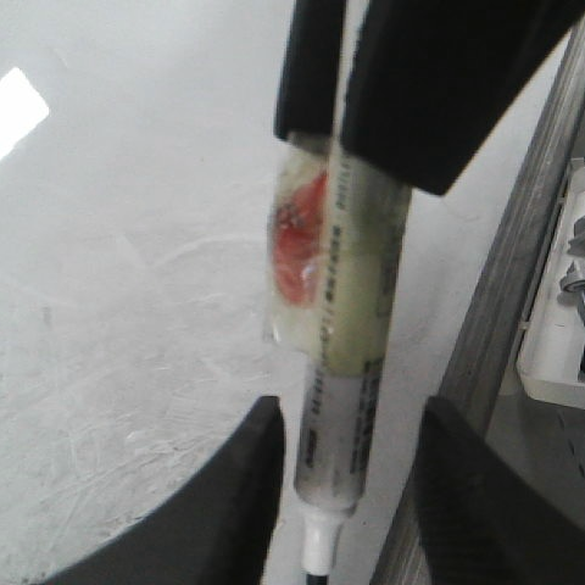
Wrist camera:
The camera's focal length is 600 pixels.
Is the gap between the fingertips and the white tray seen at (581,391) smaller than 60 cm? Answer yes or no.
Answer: yes
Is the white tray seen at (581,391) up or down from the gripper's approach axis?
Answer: down
